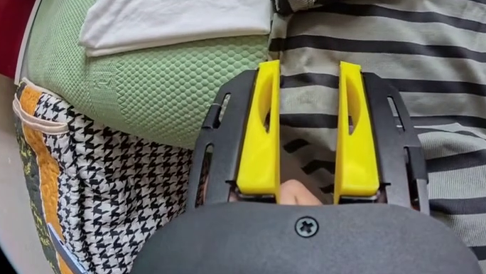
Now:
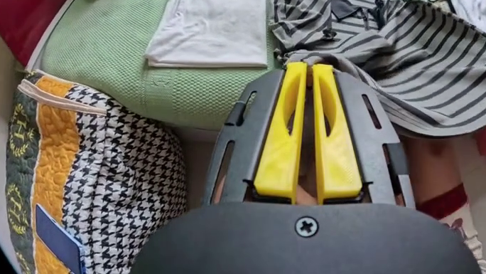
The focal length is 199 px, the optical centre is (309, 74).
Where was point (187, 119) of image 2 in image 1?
[149, 137]
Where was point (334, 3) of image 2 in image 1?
out of view
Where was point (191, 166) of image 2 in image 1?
hidden
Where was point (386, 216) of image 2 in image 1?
on the gripper
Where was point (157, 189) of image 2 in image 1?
[161, 191]
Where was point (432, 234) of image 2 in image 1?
on the gripper
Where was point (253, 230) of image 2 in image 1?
on the gripper
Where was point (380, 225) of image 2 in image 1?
on the gripper
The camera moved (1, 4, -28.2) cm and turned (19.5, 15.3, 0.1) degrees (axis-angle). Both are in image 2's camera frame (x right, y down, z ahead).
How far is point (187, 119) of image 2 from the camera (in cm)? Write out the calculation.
Match in image 1: (149, 137)
Lens distortion: too large to triangulate
Depth ≈ 38.9 cm
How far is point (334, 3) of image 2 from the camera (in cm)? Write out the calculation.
Match in image 1: out of view, so can't triangulate
Depth ≈ 61.9 cm
